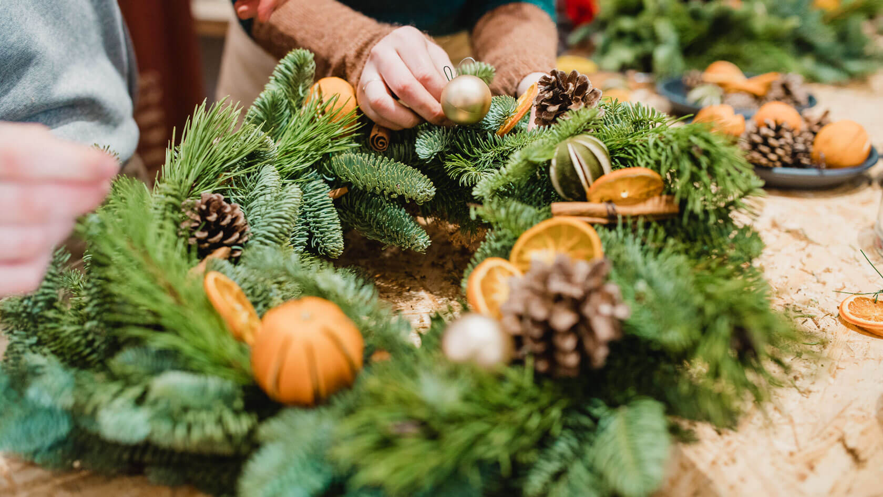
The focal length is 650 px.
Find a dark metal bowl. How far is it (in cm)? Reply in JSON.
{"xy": [813, 175], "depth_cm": 76.8}
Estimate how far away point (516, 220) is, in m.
0.460
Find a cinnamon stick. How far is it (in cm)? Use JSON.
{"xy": [616, 211], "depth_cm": 45.4}
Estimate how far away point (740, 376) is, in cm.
38.4
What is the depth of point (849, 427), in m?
0.465
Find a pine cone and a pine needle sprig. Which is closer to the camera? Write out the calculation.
Pine cone: pixel (564, 315), depth ~ 37.4 cm
Pine needle sprig: pixel (380, 176), depth ~ 53.7 cm
Compare the depths: 37.4 < 53.7
Closer: pine cone
